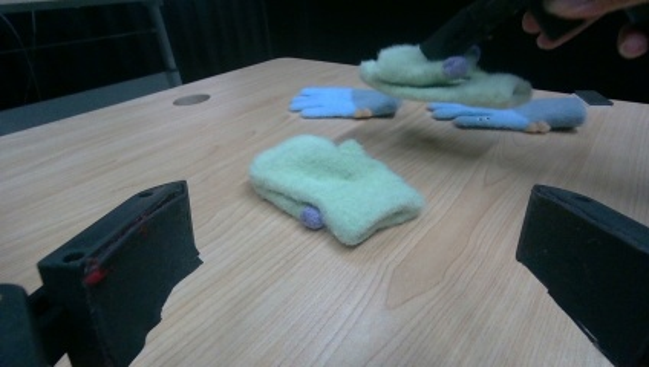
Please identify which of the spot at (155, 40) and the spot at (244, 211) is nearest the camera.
The spot at (244, 211)
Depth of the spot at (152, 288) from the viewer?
2.9 inches
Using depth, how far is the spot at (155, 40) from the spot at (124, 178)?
61.1 inches
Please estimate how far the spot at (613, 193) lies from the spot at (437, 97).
5.2 inches
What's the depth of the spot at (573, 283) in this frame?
2.9 inches
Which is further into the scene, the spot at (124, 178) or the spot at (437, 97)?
The spot at (124, 178)
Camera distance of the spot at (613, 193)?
8.6 inches
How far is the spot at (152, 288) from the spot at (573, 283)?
3.7 inches
